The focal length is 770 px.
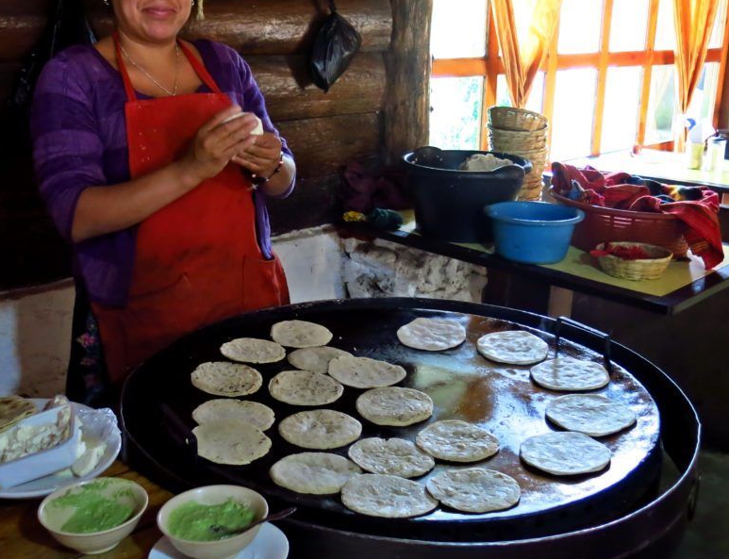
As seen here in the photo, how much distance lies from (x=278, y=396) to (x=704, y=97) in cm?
717

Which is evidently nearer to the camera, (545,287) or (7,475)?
(7,475)

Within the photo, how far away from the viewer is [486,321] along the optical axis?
2501 millimetres

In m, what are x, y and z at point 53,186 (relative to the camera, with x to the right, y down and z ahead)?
(-0.81, -0.24, 2.03)

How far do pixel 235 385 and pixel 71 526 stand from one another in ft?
2.47

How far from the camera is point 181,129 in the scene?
226cm

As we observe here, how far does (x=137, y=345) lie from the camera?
2329 millimetres

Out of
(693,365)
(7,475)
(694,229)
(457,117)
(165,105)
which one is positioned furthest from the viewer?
(457,117)

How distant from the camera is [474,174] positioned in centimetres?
315

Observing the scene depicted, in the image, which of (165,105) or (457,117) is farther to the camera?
(457,117)

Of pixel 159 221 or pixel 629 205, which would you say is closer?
pixel 159 221

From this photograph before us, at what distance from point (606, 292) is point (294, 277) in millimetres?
1526

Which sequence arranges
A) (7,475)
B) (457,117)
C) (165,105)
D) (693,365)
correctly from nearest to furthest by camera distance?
(7,475) → (165,105) → (693,365) → (457,117)

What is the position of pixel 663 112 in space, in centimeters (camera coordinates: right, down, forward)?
(284, -158, 724)

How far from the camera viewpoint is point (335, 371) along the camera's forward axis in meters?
2.17

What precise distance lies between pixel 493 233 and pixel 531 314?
78 cm

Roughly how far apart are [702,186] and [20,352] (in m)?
3.80

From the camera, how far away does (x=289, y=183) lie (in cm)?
246

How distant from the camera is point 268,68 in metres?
3.34

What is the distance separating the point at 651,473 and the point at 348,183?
2.31m

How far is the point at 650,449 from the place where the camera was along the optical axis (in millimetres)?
1772

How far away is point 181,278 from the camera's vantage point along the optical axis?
7.55ft

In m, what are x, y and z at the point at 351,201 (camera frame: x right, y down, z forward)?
(-0.06, -0.38, 3.76)
